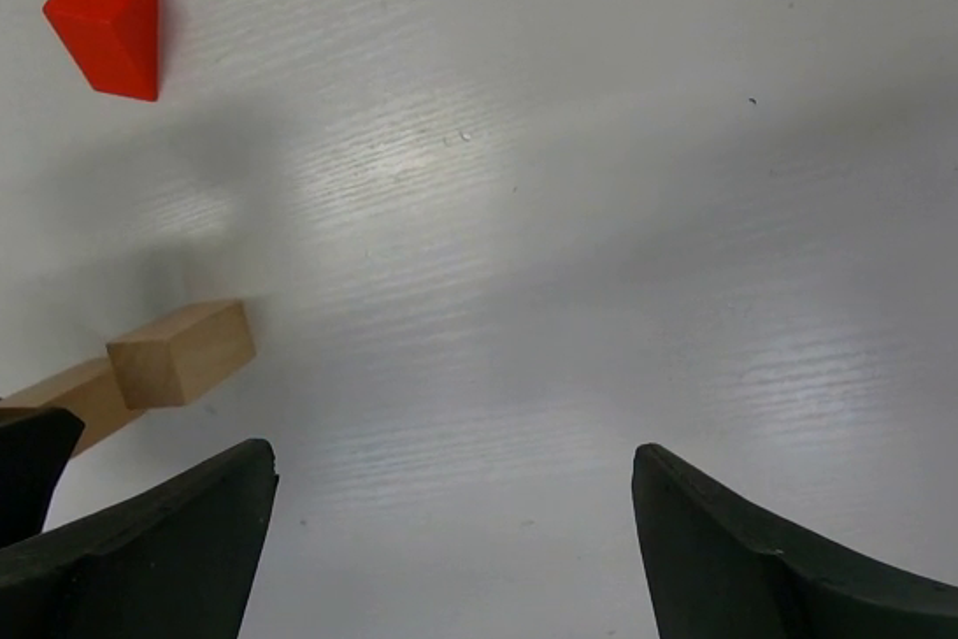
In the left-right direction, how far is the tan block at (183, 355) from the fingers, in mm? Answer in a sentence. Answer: For the fingers to line up with the tan block at (183, 355), the hand should shift 93 millimetres to the left.
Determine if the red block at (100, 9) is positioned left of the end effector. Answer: yes
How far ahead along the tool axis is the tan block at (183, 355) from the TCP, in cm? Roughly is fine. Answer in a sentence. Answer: Measured along the approach axis, the fingertips are short of the tan block at (183, 355) by 7 centimetres.
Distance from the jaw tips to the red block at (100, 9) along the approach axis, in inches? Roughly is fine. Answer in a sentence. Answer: Moving straight along its axis, the tool tip reaches the level of the red block at (100, 9) after 6 inches.
